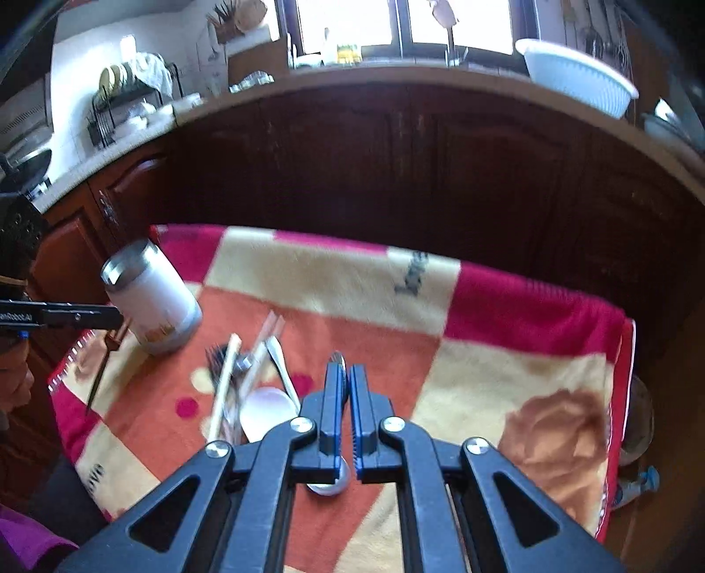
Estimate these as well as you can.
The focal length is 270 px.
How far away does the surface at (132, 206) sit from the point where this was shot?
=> 67.1 centimeters
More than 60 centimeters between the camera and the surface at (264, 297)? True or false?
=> False
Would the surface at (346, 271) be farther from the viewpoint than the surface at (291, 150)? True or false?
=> False
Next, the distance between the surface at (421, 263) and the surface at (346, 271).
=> 8.7 centimeters
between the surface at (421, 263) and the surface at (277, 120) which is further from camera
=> The surface at (277, 120)
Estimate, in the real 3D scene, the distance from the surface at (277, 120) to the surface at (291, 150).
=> 10.1 centimeters
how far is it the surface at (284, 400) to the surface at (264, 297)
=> 14.7 centimeters
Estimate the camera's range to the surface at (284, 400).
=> 24.5 centimeters
